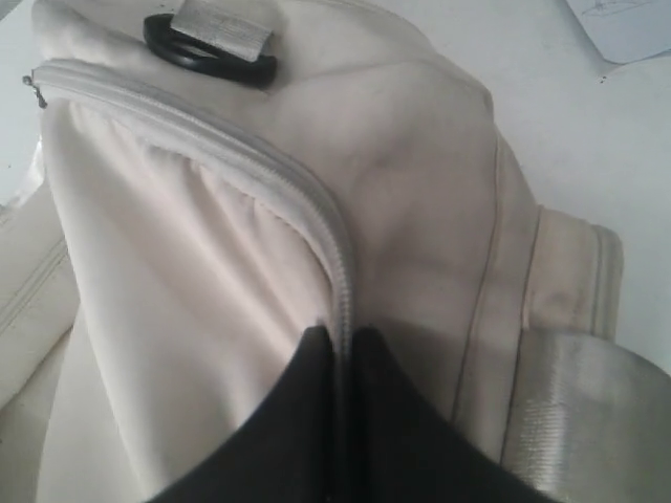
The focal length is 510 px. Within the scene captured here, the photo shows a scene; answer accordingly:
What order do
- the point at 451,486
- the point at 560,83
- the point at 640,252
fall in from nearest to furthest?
the point at 451,486 → the point at 640,252 → the point at 560,83

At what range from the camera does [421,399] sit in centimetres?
8.5

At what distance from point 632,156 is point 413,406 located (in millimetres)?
273

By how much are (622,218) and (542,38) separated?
0.159m

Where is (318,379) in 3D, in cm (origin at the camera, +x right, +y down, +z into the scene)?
(-0.3, 2.7, 9.1)

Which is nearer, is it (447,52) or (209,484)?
(209,484)

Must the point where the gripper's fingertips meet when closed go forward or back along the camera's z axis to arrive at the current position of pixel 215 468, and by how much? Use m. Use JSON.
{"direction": "back", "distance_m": 0.054}

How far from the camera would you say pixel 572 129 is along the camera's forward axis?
317 millimetres

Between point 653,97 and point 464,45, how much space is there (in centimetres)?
13.1

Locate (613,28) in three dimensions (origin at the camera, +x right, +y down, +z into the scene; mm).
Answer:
(188, -134, 351)

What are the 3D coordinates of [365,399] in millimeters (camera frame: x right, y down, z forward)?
(5, 28, 85)

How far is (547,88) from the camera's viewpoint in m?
0.340

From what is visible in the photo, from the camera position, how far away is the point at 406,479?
63 millimetres

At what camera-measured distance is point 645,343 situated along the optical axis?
0.239 metres

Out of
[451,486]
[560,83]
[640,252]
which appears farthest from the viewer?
[560,83]

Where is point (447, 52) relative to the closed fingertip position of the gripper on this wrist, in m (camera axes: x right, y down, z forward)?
(0.082, -0.161, 0.263)

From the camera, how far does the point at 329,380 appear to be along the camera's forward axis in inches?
3.69

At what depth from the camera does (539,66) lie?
35.3 centimetres

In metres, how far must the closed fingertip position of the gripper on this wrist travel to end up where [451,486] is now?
0.060

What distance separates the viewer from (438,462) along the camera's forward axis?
0.067 meters

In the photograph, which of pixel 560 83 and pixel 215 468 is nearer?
pixel 215 468

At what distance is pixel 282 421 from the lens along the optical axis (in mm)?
78

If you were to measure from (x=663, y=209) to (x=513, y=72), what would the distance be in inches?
5.35
